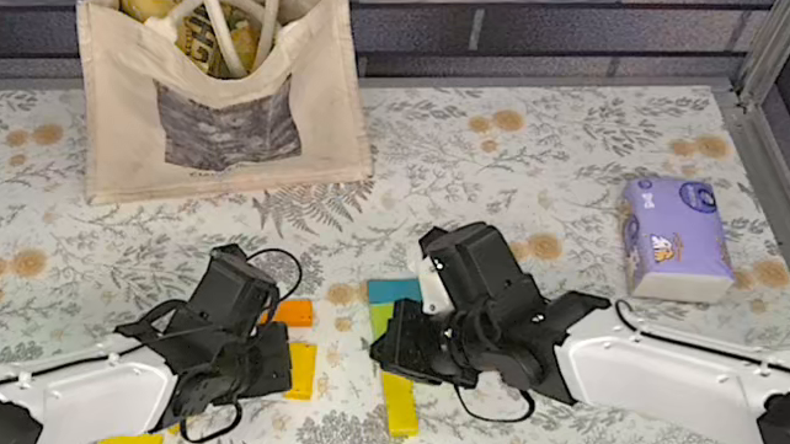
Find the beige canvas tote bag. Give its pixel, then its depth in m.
(217, 28), 0.975 m
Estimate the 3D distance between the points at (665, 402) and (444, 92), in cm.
70.4
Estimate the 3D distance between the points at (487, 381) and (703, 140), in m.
0.482
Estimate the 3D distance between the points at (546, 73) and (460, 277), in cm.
62.0
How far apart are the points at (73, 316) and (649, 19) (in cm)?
84.4
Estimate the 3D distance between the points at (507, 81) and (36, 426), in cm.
94.9
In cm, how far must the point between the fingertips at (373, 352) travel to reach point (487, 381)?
14.0
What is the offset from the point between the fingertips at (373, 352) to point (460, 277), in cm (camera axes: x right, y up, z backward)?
5.6, 9.9, 17.0
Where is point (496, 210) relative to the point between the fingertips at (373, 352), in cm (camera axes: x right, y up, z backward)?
17.1, 13.6, -18.9
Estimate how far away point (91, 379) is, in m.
0.589
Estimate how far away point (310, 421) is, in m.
0.926
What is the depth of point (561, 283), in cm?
103.9
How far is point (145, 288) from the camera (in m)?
1.037
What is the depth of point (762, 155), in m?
1.210
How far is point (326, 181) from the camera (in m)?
1.121
